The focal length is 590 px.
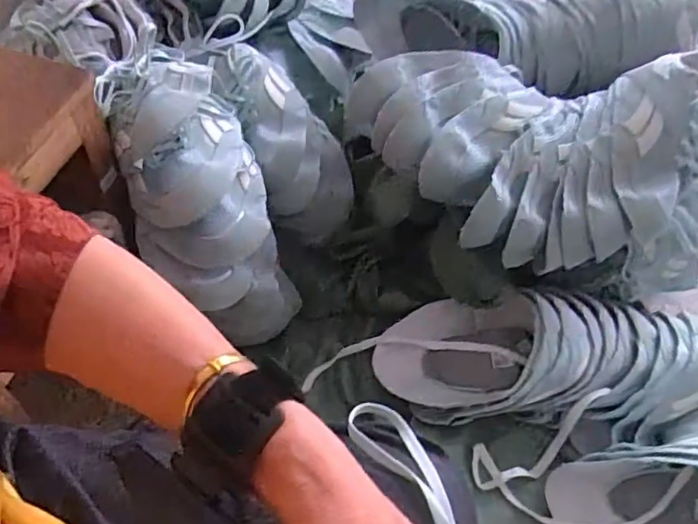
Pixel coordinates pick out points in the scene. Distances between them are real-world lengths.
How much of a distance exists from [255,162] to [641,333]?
552mm

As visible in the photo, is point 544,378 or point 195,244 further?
point 544,378

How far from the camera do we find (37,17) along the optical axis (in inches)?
28.98

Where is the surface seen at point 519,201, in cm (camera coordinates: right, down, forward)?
(18.7, -6.7, 66.3)

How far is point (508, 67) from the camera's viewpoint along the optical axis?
0.756m

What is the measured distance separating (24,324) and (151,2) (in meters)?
0.781

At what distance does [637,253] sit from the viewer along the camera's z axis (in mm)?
785

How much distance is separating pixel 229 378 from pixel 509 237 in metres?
0.500

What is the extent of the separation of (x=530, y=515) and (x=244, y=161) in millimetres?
565

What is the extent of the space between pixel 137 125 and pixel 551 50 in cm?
53.4

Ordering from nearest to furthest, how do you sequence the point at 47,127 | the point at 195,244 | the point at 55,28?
1. the point at 47,127
2. the point at 195,244
3. the point at 55,28

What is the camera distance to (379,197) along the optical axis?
88.4 centimetres

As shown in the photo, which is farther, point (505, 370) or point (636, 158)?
point (505, 370)

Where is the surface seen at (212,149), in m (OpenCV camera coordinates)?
(-0.158, -0.130, 0.666)

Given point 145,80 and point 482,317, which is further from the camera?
point 482,317

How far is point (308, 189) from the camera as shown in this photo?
2.569 ft

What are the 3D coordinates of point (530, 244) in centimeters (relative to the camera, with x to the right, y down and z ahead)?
(20.9, -2.0, 69.8)

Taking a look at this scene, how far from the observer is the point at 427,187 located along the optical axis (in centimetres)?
67.1

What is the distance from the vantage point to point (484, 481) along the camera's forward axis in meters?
0.781

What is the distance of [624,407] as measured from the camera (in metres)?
0.779

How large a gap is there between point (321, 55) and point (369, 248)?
34.0cm

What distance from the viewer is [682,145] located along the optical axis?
66.4 cm

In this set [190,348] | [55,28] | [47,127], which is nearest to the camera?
[190,348]
